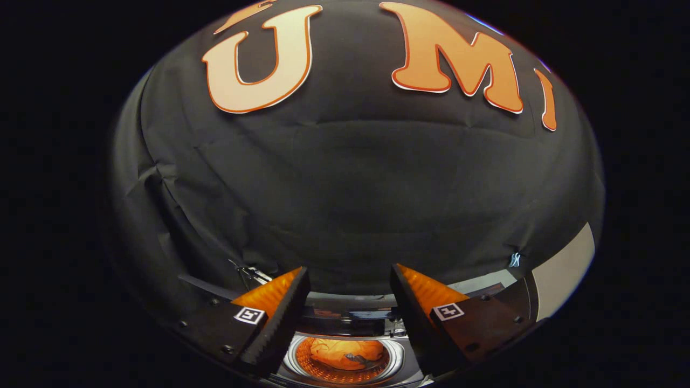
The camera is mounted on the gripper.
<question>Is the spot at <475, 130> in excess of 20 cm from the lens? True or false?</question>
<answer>True.</answer>
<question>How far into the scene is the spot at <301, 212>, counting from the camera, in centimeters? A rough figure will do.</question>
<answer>51 cm.</answer>
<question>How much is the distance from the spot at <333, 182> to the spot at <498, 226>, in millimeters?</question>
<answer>629 mm.</answer>
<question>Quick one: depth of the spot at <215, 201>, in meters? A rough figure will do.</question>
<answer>0.51 m.</answer>
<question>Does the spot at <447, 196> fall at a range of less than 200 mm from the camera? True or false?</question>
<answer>False.</answer>
